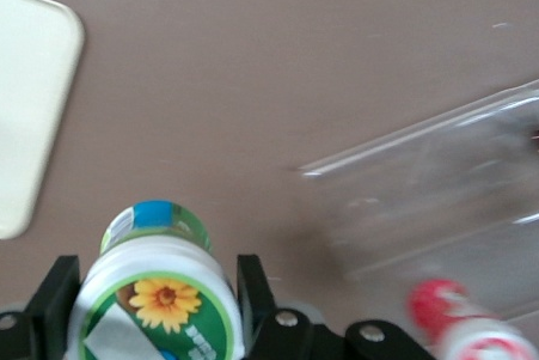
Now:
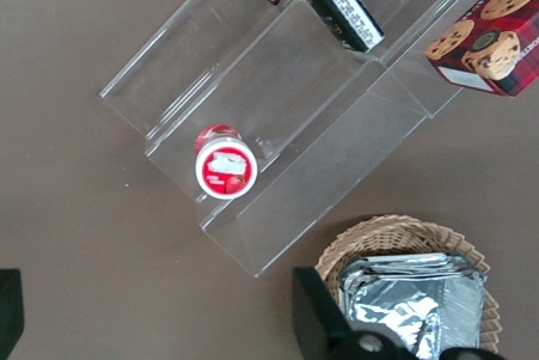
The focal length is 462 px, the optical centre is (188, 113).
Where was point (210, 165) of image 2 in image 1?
[481, 354]
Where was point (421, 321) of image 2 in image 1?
out of view
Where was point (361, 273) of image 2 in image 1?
out of view
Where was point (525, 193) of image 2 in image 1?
out of view
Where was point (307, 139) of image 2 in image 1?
out of view
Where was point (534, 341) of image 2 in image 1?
out of view
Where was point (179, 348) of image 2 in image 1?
out of view
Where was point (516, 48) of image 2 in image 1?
out of view
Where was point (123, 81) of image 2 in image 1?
[329, 169]
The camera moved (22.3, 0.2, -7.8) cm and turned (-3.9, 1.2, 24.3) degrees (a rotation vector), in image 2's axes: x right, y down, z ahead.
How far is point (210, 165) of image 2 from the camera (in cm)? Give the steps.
Same point in image 1: (481, 354)
Lens distortion: small
With the camera's turn undone = (481, 354) rotated by (3.9, -1.2, -24.3) degrees = (525, 180)
Shift in x = 525 - 210 = 315 px
Pixels from centre = 525 - 188 = 337 px
Depth = (focal length × move right - pixels from centre × move ahead) / shift = (462 × 22.3 - 337 × (-7.8)) / 315 = (10302.6 - (-2628.6)) / 315 = 12931.2 / 315 = 41.1 cm
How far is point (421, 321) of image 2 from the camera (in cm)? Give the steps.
Same point in image 1: out of view, so can't triangulate
Depth by eye ≈ 57.1 cm
